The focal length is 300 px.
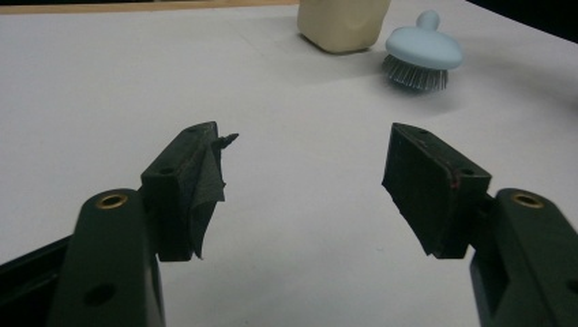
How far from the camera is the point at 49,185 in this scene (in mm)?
158

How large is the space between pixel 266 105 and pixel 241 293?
0.154 meters

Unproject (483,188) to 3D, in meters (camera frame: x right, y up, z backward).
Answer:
(0.050, -0.007, -0.076)

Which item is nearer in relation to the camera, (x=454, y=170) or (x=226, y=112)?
(x=454, y=170)

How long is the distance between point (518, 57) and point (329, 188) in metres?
0.402

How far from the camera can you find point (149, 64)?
268mm

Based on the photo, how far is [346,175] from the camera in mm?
195

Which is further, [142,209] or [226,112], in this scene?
[226,112]

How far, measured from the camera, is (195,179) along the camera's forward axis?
8.6cm

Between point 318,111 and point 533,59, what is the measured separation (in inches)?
14.68

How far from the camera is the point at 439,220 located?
81 mm

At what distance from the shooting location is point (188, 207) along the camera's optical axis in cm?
8.1

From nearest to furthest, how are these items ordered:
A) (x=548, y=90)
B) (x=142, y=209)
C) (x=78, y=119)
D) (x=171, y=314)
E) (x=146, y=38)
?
(x=142, y=209), (x=171, y=314), (x=78, y=119), (x=146, y=38), (x=548, y=90)

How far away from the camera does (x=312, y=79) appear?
28.6cm

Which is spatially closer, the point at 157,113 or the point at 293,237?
the point at 293,237

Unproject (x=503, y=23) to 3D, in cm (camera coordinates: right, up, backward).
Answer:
(39.1, 25.2, -53.0)

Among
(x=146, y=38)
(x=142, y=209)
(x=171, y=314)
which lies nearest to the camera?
(x=142, y=209)

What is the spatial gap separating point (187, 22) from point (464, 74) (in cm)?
33.2

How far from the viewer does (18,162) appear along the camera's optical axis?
0.548ft

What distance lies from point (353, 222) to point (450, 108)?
0.184 metres

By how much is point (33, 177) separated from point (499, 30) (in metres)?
0.639

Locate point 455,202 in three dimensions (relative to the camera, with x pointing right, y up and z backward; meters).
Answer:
(0.044, -0.010, -0.076)

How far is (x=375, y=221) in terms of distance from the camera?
0.170 m
